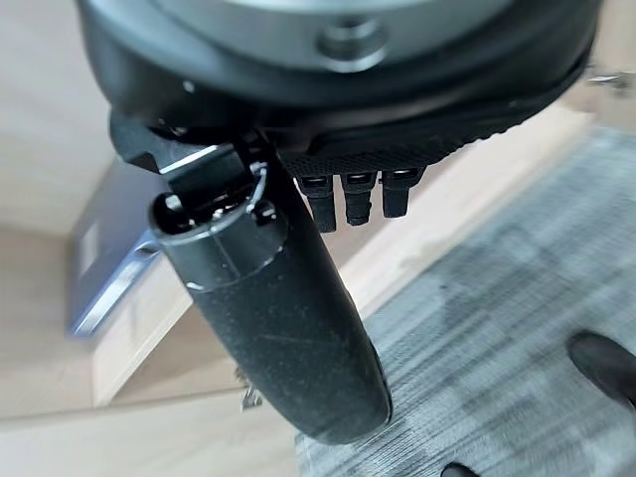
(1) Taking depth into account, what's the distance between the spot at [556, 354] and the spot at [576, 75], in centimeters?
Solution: 61.7 cm
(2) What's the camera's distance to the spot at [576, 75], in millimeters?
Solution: 54 mm
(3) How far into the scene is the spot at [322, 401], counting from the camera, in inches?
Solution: 3.1 in
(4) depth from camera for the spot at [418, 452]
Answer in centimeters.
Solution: 59.4 cm
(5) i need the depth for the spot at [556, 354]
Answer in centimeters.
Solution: 50.9 cm
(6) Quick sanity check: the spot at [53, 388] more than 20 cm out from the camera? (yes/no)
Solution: yes
